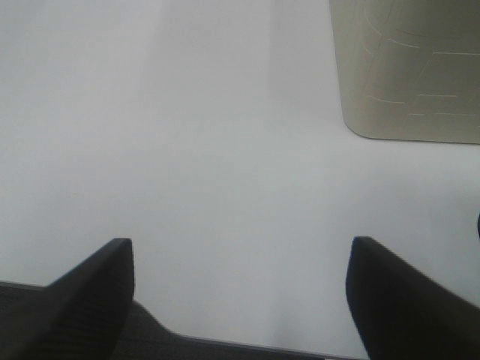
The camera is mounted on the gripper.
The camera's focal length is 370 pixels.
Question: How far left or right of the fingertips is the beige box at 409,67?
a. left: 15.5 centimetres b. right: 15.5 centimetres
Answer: b

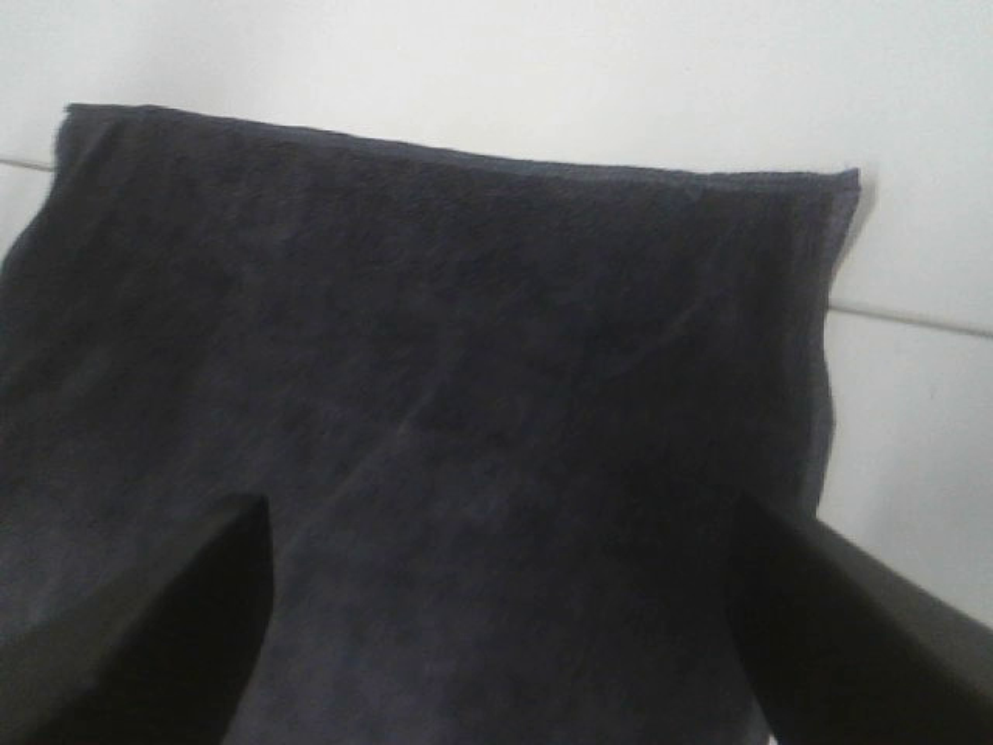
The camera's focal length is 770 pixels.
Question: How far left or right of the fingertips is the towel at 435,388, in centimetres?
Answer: left: 1.7 centimetres

